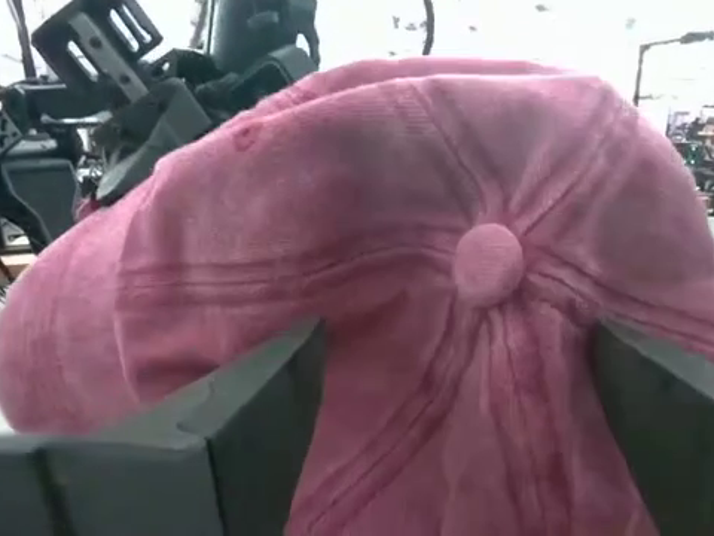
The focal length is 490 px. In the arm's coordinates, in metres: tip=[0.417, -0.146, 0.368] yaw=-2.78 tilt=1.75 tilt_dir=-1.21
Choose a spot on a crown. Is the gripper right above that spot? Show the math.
Crown: pixel (485, 261)
Going straight down, the gripper lands at: (455, 346)
Error right in the picture ≈ 0.005 m
Error up in the picture ≈ -0.003 m
Picture right, in the arm's axes = (cos(yaw), sin(yaw)) = (cos(-2.78), sin(-2.78)) = (-0.935, -0.354)
Picture up, in the arm's axes = (-sin(yaw), cos(yaw)) = (0.354, -0.935)
Move = error right × picture right + error up × picture up = 0.005 × (-0.935, -0.354) + (-0.003) × (0.354, -0.935) = (-0.006, 0.001) m
New position = tip + move = (0.417, -0.146) + (-0.006, 0.001) = (0.411, -0.145) m
Length of the move = √((-0.006)² + 0.001²) = 0.006 m
Lined up (within 0.02 m)? 0.006 < 0.02, so yes
